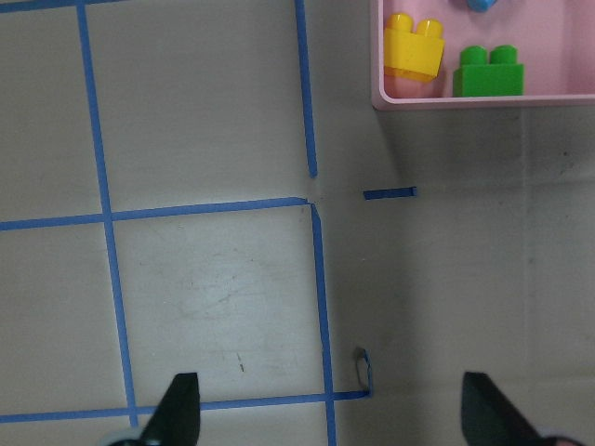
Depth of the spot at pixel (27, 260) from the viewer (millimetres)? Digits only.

504

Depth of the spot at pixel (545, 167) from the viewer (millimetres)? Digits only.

488

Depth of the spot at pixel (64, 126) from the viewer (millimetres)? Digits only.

489

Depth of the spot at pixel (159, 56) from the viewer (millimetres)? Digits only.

479

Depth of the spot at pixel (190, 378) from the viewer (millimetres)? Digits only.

139

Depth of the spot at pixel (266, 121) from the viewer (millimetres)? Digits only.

486

